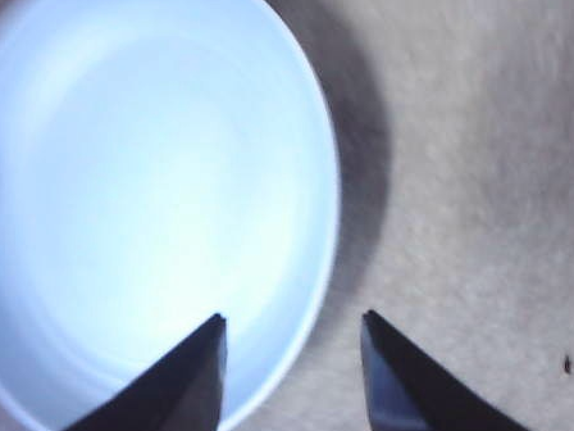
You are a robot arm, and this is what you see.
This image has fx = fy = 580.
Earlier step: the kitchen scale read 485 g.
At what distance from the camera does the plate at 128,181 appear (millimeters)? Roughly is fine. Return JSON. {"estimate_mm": 257}
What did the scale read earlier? The scale read 485 g.
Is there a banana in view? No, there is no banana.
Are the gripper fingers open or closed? The gripper fingers are open.
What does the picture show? A blurry close-up of a pale, round dish on a grey-brown surface, with two dark gripper fingers at the bottom edge.
